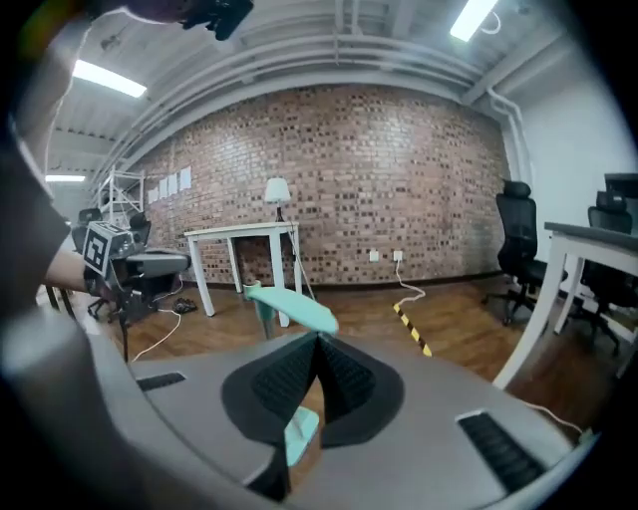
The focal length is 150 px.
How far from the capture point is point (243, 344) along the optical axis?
0.840 m

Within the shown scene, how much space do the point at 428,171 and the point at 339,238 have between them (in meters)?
1.168

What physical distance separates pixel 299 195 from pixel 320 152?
18.49 inches

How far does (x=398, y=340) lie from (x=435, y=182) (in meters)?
1.519

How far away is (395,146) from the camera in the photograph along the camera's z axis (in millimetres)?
1193

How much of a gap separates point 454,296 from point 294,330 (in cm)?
153.5

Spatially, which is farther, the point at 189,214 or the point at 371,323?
the point at 189,214

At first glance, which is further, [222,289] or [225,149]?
[222,289]

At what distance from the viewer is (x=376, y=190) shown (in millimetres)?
1308

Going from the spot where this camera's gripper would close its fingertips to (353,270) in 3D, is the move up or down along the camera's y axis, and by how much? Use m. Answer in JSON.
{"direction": "down", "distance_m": 0.108}

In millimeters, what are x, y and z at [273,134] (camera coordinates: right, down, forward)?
(-455, -1234, 1266)

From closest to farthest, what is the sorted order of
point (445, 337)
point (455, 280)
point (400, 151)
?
point (445, 337)
point (400, 151)
point (455, 280)

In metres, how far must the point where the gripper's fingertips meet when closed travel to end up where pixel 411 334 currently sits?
1.067

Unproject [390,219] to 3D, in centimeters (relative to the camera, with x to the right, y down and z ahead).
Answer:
(70.4, -34.0, 135.0)

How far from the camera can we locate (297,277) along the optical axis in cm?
147.0

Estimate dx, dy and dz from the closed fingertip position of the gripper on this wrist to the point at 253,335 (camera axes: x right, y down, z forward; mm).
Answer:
(-443, 514, 824)

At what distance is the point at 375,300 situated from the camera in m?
1.317

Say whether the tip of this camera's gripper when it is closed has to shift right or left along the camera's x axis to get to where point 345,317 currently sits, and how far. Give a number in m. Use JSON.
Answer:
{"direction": "right", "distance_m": 0.222}

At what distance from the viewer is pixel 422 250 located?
4.519 feet

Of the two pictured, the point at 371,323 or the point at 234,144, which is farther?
the point at 234,144

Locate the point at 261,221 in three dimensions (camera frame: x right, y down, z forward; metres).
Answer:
(-0.576, -0.339, 1.463)

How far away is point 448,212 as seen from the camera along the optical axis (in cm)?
126.4

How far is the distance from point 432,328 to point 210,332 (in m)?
1.611

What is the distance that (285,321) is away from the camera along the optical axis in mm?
1016

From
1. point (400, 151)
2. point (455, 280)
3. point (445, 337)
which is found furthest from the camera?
point (455, 280)

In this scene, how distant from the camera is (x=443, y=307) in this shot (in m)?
1.038

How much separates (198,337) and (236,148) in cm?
182.7
